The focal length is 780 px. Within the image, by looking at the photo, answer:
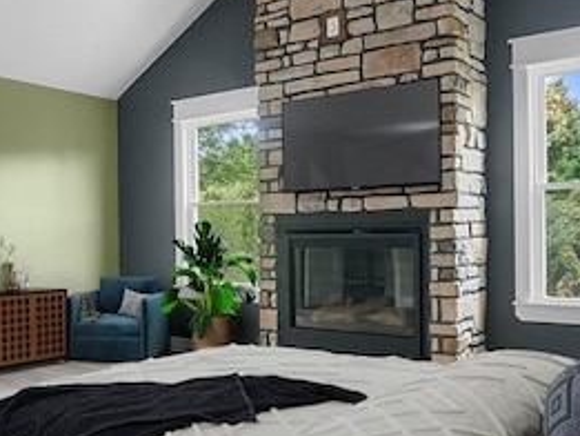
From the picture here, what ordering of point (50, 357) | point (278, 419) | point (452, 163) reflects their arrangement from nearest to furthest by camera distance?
1. point (278, 419)
2. point (452, 163)
3. point (50, 357)

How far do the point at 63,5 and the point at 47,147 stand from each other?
1.41 meters

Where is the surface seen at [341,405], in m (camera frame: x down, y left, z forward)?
(0.53, -0.13, 2.24)

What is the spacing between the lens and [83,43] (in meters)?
6.44

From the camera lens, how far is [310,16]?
18.4 feet

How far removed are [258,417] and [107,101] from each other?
587 cm

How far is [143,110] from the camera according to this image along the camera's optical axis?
730 cm

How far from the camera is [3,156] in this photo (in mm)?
6333

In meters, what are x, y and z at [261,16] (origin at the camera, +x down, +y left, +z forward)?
(-1.47, 0.24, 5.83)

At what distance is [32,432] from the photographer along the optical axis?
2.00 metres

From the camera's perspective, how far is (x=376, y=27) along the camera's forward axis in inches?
210

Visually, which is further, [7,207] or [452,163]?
[7,207]

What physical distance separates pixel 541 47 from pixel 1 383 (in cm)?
428

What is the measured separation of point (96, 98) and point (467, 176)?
3711 mm

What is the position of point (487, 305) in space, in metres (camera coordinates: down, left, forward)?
(0.59, -1.25, 5.46)

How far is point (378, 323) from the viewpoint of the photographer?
5.37 m

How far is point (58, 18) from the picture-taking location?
19.7 ft

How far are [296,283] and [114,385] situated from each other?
337 centimetres

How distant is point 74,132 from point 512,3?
12.4 ft

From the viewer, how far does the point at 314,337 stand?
18.3 ft

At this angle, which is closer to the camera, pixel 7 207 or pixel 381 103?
pixel 381 103

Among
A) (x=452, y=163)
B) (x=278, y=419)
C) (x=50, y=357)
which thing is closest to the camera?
(x=278, y=419)

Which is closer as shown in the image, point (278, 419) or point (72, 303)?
point (278, 419)
